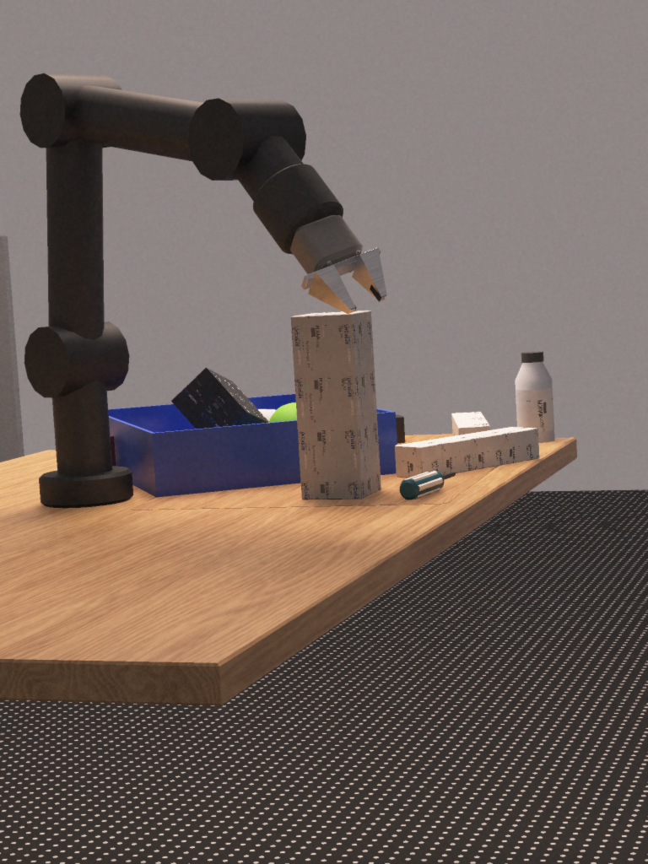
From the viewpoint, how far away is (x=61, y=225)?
198.8cm

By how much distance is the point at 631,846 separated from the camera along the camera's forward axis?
278.3cm

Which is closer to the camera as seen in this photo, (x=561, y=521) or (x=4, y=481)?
(x=4, y=481)

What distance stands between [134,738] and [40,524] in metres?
1.781

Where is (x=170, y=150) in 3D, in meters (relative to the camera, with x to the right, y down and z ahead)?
(-0.162, -0.295, 1.856)

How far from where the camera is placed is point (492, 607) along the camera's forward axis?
469.2 centimetres

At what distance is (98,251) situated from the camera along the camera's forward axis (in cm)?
200.8

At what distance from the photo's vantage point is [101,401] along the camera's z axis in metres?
2.032

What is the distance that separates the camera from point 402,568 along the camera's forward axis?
1.606 metres

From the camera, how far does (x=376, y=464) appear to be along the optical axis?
199.3 centimetres

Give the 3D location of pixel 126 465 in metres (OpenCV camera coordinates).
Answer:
(-0.246, 0.042, 2.213)

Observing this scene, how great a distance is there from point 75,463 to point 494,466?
1.673 ft

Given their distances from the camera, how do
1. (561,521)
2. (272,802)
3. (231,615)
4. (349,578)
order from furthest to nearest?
(561,521) > (272,802) > (349,578) > (231,615)

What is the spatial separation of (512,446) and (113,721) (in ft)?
5.922

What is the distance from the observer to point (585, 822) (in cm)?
291.3

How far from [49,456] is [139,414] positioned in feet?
0.714

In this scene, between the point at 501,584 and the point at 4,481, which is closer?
the point at 4,481
